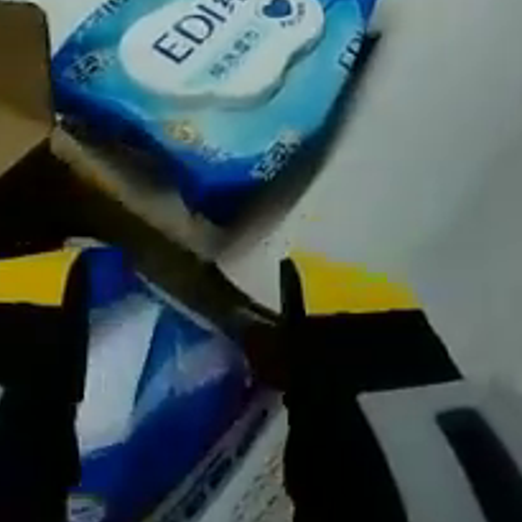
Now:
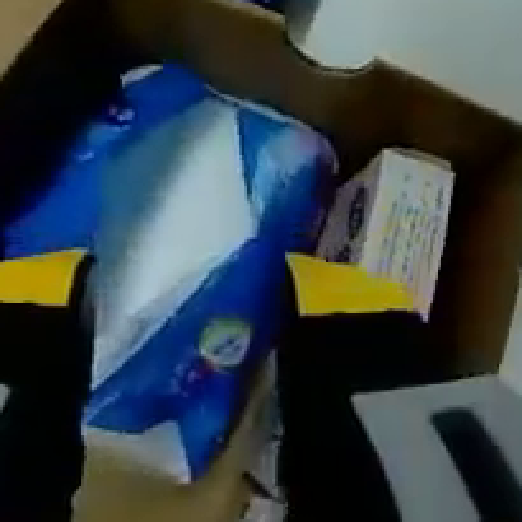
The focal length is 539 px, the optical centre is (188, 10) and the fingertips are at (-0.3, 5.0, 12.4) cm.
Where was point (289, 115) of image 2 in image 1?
[214, 326]
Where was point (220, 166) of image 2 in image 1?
[121, 363]
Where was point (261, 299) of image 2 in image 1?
[121, 488]
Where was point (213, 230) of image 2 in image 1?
[94, 419]
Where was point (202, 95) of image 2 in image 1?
[130, 287]
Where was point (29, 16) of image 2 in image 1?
out of view
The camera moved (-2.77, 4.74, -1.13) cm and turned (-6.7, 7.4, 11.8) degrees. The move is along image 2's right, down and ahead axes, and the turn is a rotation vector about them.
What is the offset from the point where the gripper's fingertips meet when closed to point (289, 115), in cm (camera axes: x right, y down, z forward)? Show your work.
In image 1: (214, 326)
Lens distortion: too large to triangulate
Depth by eye ≈ 17.9 cm
Right of the camera = (x - centre x) · depth / focal length = (289 - 188) · 17.9 / 539 = 3.4 cm
Down from the camera = (y - centre y) · depth / focal length = (115 - 10) · 17.9 / 539 = 3.5 cm
Offset = (right, down, depth) - fingertips = (3.4, 3.5, 17.9) - (-0.3, 5.0, 12.4) = (3.7, -1.5, 5.5) cm
Would the fingertips close on that exact spot? no
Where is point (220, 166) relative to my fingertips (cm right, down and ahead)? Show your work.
In image 1: (121, 363)
Lens distortion: too large to triangulate
Depth by eye ≈ 15.9 cm
Right of the camera ≈ 1.0 cm
Down from the camera ≈ 4.8 cm
Offset = (right, down, depth) - fingertips = (1.0, 4.8, 15.9) - (-0.3, 5.0, 12.4) = (1.3, -0.2, 3.5) cm
Would the fingertips close on that exact spot? no
